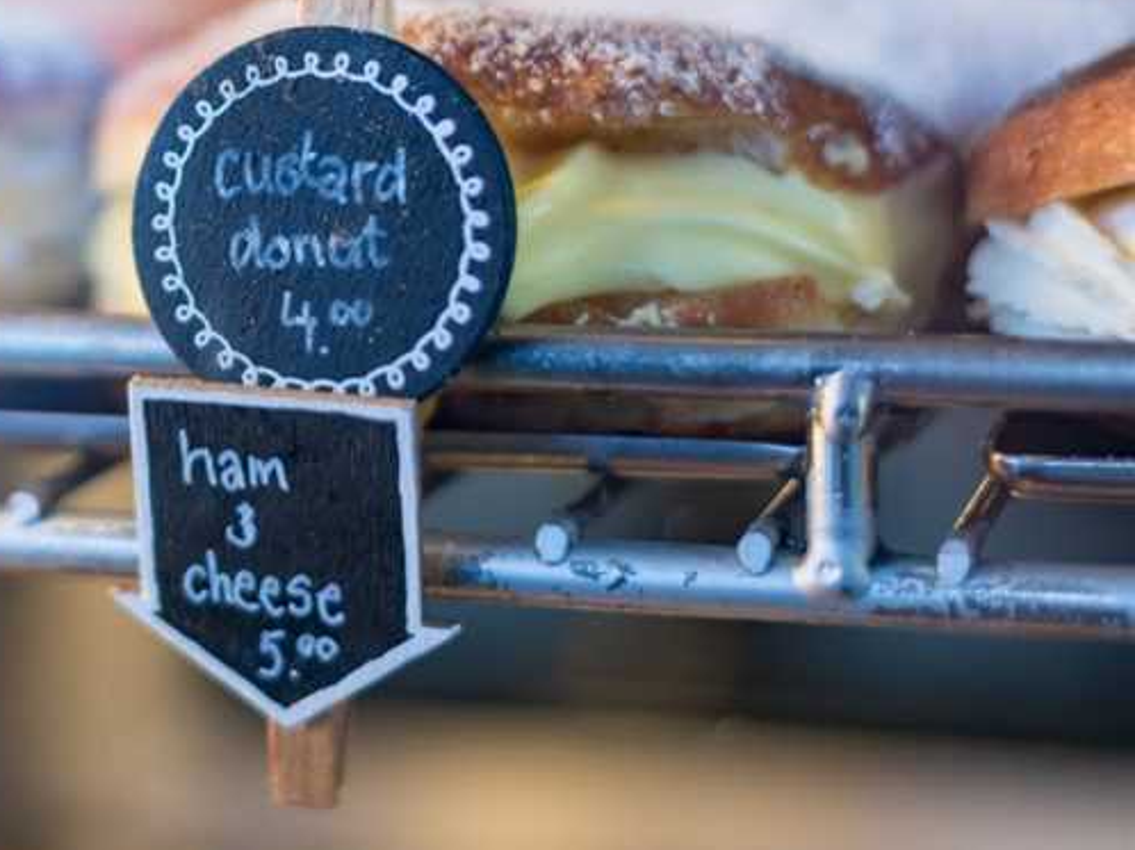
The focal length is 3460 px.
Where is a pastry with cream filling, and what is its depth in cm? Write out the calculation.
Position in the image: (646, 174)
Edges: (105, 112), (953, 215)
Apparent span = sqrt((953 - 105)**2 + (215 - 112)**2) = 854 px
Physical span ~ 11.8 cm
Depth = focal length * physical span / apparent span = 3460 * 11.8 / 854 = 47.8 cm
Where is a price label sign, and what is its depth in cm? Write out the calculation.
Position in the image: (324, 219)
Edges: (137, 183), (511, 251)
Apparent span = sqrt((511 - 137)**2 + (251 - 183)**2) = 380 px
Physical span ~ 4.6 cm
Depth = focal length * physical span / apparent span = 3460 * 4.6 / 380 = 41.9 cm
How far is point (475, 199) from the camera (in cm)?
41.7
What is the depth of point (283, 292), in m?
0.42
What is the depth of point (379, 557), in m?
0.43
